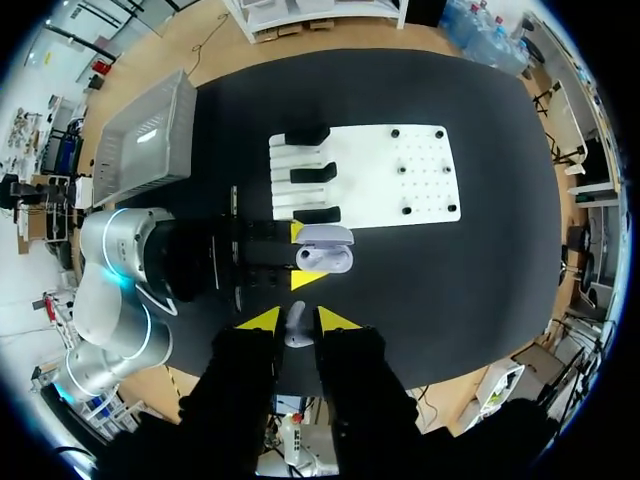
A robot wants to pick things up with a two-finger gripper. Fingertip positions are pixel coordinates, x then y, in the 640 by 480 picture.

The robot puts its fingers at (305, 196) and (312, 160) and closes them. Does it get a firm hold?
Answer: Yes

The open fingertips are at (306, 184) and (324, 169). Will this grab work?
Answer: No

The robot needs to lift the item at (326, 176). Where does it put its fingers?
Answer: [[313, 163], [315, 190]]

